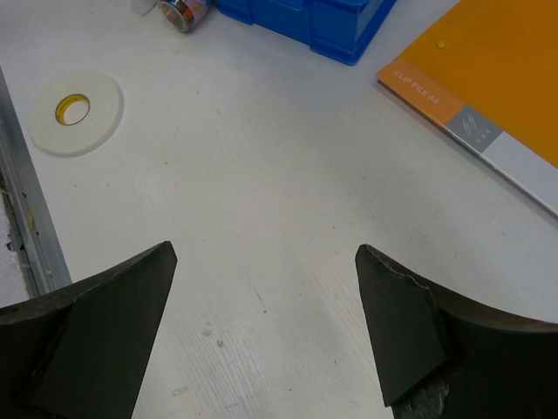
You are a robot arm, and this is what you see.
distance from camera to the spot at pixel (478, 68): 0.34 m
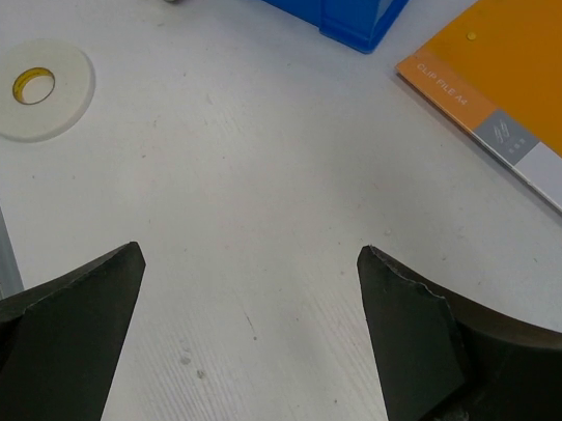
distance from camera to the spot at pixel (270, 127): 0.36 m
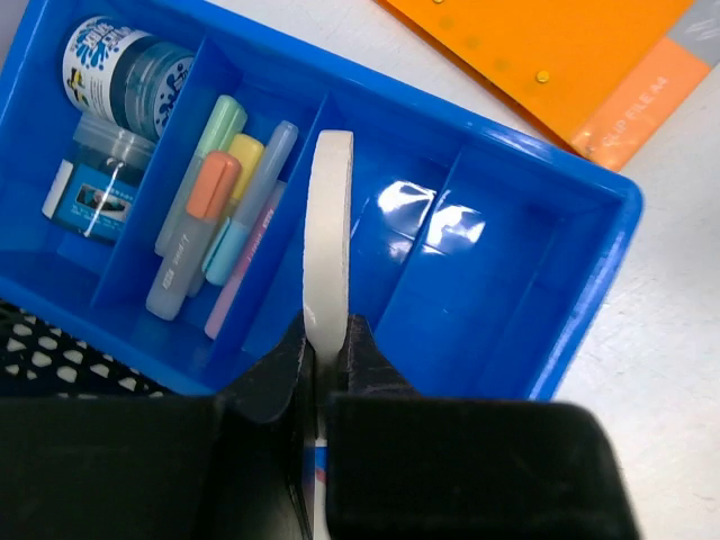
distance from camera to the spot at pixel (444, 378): 0.30 m
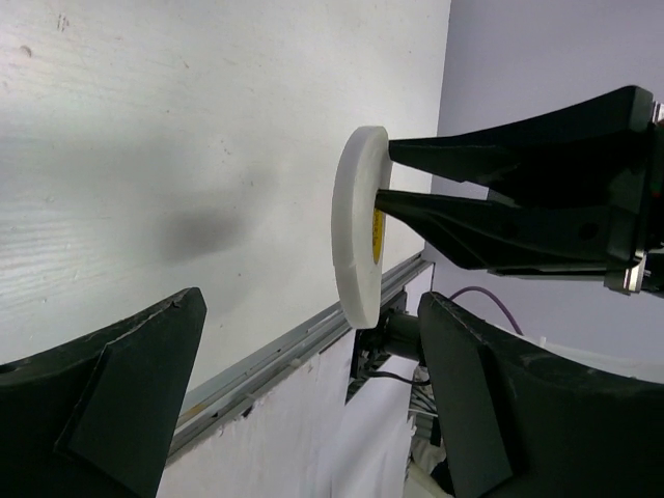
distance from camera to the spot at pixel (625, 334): 0.71 m
